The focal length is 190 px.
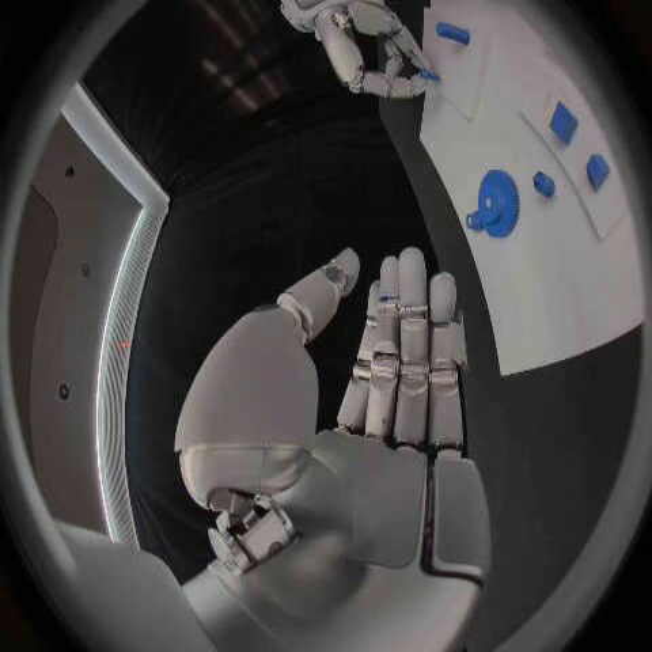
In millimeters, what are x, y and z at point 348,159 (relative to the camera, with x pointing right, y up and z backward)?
(99, 675, -794)

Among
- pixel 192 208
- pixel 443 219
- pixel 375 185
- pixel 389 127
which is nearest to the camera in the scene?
pixel 443 219

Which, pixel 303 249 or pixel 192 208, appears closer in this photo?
pixel 303 249

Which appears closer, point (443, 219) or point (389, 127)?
point (443, 219)

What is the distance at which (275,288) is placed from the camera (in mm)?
735

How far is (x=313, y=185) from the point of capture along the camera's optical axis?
2.647ft

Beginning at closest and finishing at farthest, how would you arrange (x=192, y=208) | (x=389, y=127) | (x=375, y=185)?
(x=389, y=127) → (x=375, y=185) → (x=192, y=208)

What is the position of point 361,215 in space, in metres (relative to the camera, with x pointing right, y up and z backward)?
(0.137, 0.368, -0.709)

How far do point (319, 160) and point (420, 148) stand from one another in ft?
2.347

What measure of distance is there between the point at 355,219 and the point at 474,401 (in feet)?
2.195

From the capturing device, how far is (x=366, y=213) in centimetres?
70.6

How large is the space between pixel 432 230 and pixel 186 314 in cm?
114.6

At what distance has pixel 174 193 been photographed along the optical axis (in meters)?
1.236

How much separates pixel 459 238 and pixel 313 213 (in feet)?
2.170

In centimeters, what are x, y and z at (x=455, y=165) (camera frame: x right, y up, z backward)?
(18.7, 19.0, -19.6)

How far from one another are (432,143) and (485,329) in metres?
0.268

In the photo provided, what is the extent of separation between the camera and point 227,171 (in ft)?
3.443

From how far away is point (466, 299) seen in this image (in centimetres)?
24.6

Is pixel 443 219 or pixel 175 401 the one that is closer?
pixel 443 219

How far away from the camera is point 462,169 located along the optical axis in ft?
0.601

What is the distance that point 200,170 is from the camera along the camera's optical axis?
1.124 metres

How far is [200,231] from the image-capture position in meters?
0.982

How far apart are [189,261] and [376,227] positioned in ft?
3.602
